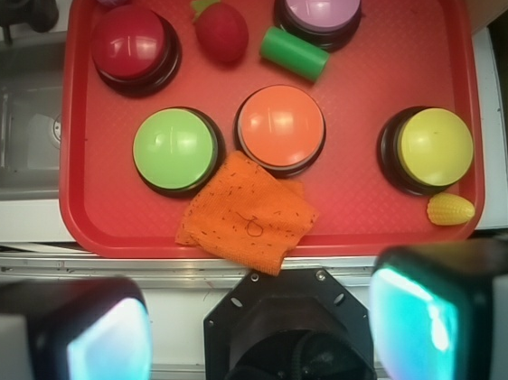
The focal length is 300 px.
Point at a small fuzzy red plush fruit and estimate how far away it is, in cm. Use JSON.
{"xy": [221, 32], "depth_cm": 26.4}
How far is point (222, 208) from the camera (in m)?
0.27
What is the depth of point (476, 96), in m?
0.29
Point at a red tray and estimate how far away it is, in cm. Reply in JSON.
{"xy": [366, 59], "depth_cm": 30.1}
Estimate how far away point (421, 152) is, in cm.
26.4
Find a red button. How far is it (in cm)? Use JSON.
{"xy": [128, 42], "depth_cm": 26.2}
